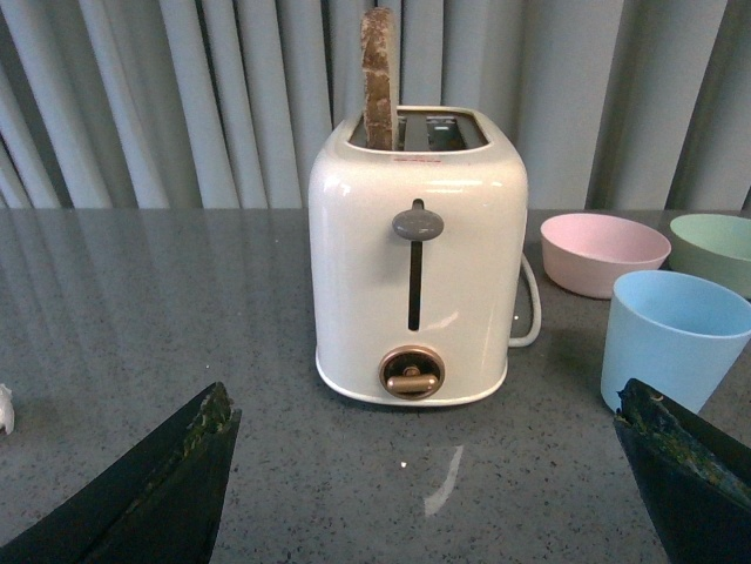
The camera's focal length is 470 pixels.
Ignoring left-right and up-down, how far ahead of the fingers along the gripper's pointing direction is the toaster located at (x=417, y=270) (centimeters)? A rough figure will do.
14
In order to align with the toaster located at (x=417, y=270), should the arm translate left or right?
right
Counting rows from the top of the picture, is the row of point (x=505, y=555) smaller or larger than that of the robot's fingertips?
larger
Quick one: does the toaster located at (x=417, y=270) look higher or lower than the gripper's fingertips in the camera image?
higher
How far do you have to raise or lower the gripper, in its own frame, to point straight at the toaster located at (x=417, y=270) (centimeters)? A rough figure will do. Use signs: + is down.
5
